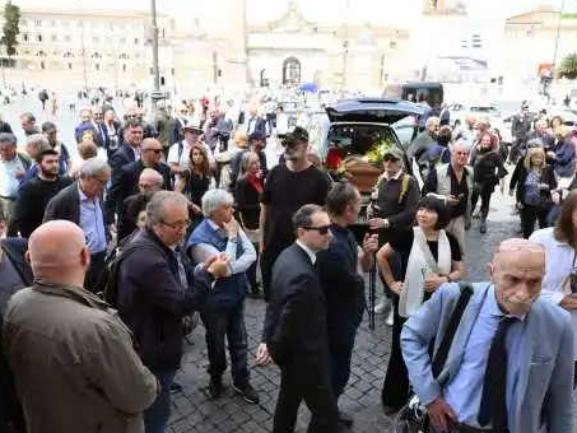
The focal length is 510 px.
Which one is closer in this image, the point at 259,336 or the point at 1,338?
the point at 1,338

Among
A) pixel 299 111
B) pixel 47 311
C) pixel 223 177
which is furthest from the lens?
pixel 299 111

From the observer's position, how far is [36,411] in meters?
2.07

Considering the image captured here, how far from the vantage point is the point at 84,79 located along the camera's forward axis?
204 feet

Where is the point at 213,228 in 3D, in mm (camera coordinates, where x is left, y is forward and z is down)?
(535, 3712, 85)

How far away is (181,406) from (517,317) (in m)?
2.76

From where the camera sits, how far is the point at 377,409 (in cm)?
380

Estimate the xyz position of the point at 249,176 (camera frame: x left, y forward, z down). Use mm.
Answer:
(423, 5606, -445)

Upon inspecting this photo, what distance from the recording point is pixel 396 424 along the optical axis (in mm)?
2831

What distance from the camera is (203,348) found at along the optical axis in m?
4.74

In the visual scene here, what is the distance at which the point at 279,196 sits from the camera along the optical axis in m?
4.59

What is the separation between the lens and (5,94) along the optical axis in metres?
38.5

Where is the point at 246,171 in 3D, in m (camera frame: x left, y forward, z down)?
(0.46, 5.69, -0.51)

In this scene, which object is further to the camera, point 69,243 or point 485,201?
point 485,201

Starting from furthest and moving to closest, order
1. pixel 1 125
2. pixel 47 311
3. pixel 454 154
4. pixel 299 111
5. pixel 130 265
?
pixel 299 111
pixel 1 125
pixel 454 154
pixel 130 265
pixel 47 311

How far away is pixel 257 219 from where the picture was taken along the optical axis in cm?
563

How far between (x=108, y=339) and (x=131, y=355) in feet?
0.40

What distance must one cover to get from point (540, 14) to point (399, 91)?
2154 inches

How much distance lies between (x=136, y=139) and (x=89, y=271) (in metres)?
2.88

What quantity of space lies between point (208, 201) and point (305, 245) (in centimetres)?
105

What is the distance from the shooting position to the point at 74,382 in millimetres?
1972

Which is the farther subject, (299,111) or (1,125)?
(299,111)

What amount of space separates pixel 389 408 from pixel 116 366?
2.42m
